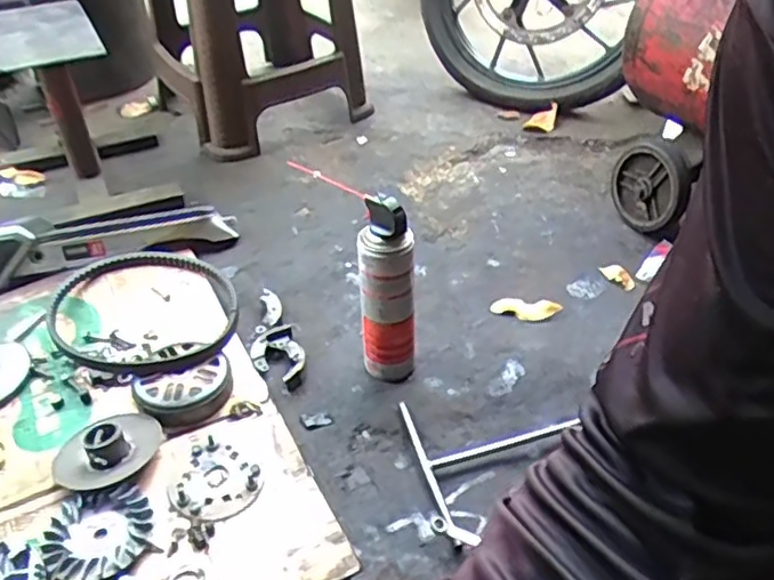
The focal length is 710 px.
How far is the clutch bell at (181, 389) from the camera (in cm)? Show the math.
Edges: (137, 406), (232, 376)
Real size ≈ 12.3 cm
Size in pixels = sqrt((232 - 137)^2 + (406 - 376)^2) = 100 px
Depth = focal length * real size / size in pixels = 710 * 12.3 / 100 = 87.3 cm
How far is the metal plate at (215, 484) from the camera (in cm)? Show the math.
Edges: (231, 444), (189, 518)
Real size ≈ 9.4 cm
Size in pixels = sqrt((231 - 189)^2 + (518 - 444)^2) = 85 px
Depth = focal length * real size / size in pixels = 710 * 9.4 / 85 = 78.5 cm
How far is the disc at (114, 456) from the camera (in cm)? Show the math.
Edges: (53, 479), (160, 425)
Real size ≈ 13.6 cm
Size in pixels = sqrt((160 - 53)^2 + (479 - 425)^2) = 120 px
Depth = focal length * real size / size in pixels = 710 * 13.6 / 120 = 80.5 cm
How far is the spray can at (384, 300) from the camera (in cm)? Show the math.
Edges: (385, 196), (384, 380)
Real size ≈ 22.1 cm
Size in pixels = sqrt((385 - 384)^2 + (380 - 196)^2) = 184 px
Depth = focal length * real size / size in pixels = 710 * 22.1 / 184 = 85.3 cm
